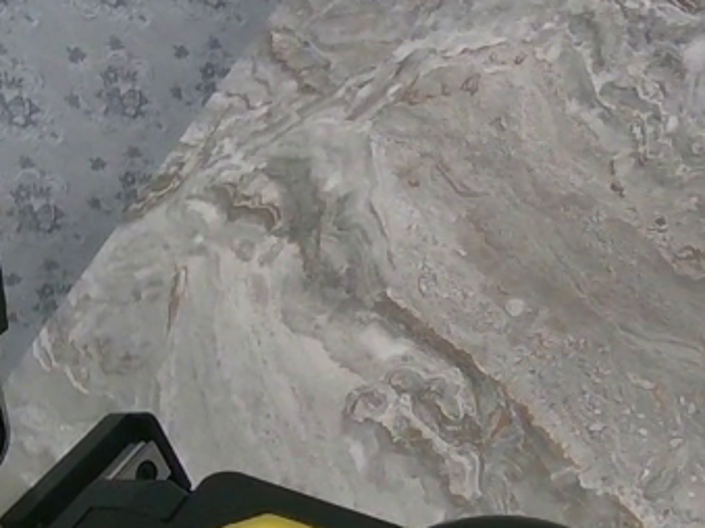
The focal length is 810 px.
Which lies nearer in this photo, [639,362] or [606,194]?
[639,362]

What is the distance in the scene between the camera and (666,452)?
0.339 metres

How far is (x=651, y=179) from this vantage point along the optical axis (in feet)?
1.349

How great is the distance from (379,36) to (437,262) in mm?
210

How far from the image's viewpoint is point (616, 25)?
47.6cm

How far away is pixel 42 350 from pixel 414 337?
0.333 meters

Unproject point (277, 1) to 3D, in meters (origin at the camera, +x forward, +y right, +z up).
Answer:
(0.760, -0.064, 0.232)

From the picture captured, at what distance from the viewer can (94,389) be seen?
1.927 ft

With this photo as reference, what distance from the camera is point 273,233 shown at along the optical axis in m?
0.558

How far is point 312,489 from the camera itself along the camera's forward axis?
0.439 m

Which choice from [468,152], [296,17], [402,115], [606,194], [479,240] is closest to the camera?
[606,194]

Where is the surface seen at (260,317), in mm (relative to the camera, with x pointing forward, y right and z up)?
(527, -57, -34)

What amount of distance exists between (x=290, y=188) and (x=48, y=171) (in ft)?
0.745

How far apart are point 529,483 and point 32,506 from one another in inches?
10.49

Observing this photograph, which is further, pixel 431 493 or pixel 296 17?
pixel 296 17

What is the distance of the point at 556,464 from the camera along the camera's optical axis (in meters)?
0.366

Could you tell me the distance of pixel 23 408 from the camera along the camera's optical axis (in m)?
0.624

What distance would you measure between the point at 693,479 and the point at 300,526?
0.252m

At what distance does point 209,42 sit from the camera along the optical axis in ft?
2.400

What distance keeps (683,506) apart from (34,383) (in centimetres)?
48.6

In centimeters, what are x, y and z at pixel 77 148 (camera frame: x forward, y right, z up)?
(69.4, -21.7, 9.1)

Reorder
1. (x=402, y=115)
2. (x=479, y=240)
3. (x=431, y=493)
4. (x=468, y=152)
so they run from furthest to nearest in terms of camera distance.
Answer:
(x=402, y=115)
(x=468, y=152)
(x=479, y=240)
(x=431, y=493)

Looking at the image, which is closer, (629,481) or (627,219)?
(629,481)
